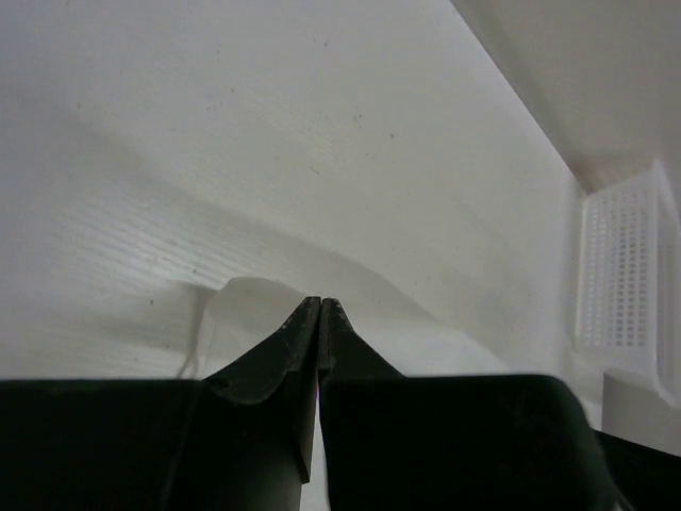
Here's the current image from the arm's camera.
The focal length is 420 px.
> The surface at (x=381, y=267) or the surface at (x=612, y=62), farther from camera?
the surface at (x=612, y=62)
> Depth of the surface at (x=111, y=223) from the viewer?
0.205 m
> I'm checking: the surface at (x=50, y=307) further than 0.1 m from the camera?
yes
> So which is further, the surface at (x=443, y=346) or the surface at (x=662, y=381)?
the surface at (x=662, y=381)
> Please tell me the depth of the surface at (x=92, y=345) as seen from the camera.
0.196 m
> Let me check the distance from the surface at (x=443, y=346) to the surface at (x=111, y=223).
0.303 m
